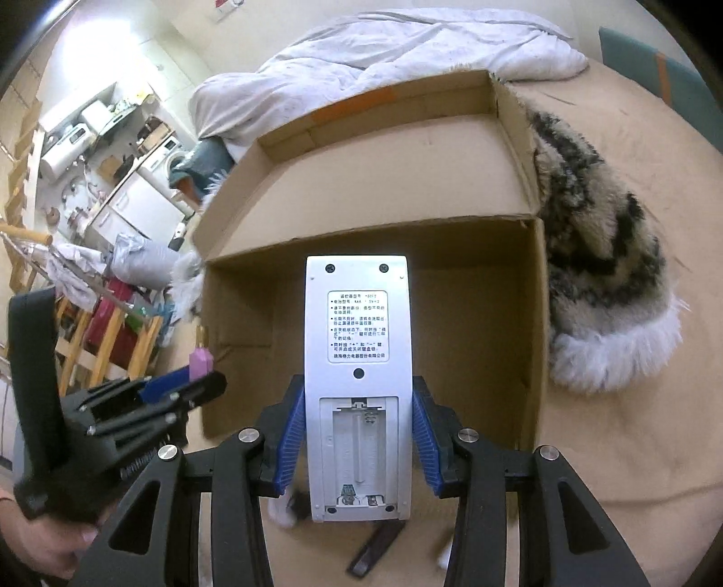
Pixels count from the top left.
quick q: the bottle at (200, 363) under 40 cm from the cam? (yes/no)
yes

distance from camera to the white remote control at (357, 361) (centimeters)? Roughly is fine.
11 cm

How far is the spot at (506, 331) from where the picture was taken (centimeters)? Roughly is fine.
21 cm

Depth comparison between the spot at (346, 383) and the spot at (563, 347): which is farther?
the spot at (563, 347)

The spot at (499, 438) vs the spot at (523, 245): how much deeper into the scene is the first (centimeters)? Roughly is fine.
4 cm

Please report the distance between the lens and the dark stick at (372, 552). Report lengths in centimeters. Roughly is fine.
19 cm

